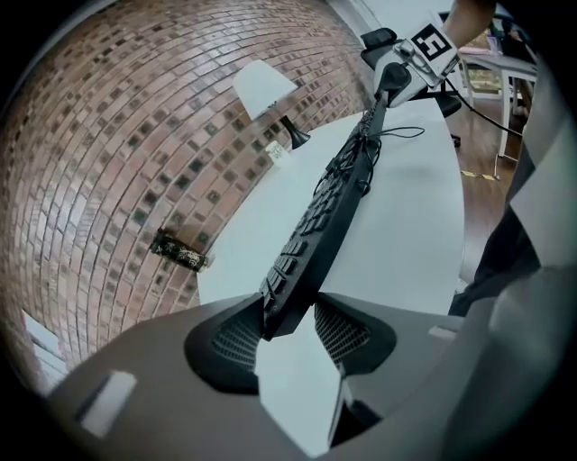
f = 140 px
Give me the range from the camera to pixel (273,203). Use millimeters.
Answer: 365
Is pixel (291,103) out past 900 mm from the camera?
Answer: nope
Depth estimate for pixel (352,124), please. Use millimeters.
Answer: 353
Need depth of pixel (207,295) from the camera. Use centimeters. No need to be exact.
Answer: 32
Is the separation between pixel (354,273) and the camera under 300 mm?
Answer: yep
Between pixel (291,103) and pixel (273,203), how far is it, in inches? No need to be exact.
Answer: 25
